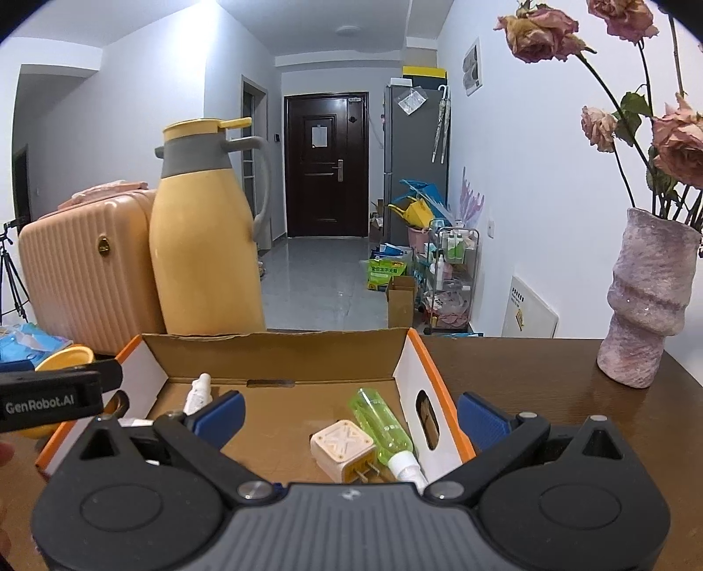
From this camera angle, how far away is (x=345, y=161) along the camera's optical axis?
4.076m

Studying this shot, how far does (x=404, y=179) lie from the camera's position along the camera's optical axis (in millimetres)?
2447

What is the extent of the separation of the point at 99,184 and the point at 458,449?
11.759ft

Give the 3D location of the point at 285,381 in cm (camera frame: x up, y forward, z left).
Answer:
(-7.7, 38.1, 8.0)

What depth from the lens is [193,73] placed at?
6.192ft

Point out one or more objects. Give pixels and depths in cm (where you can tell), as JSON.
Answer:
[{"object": "cream square plug adapter", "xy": [342, 448], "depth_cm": 25.0}, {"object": "pink textured vase", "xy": [646, 307]}, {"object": "dark door", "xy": [327, 164], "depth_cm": 412.3}, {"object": "translucent green plastic bottle", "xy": [380, 419], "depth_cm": 28.3}]

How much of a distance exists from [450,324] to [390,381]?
1.755 meters

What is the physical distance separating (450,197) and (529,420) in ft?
9.112

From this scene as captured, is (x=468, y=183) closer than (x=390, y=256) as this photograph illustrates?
Yes

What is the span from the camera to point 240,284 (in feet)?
1.246

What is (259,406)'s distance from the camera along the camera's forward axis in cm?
34.5

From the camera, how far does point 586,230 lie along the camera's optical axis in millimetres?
755

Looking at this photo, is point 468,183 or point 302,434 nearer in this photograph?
point 302,434

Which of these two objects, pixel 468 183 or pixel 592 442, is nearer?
pixel 592 442

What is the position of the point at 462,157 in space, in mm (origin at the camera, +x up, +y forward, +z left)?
(1163, 2085, -802)

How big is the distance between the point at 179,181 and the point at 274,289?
2662 mm

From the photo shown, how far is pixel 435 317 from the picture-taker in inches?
80.42

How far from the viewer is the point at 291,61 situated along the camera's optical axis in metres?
3.365
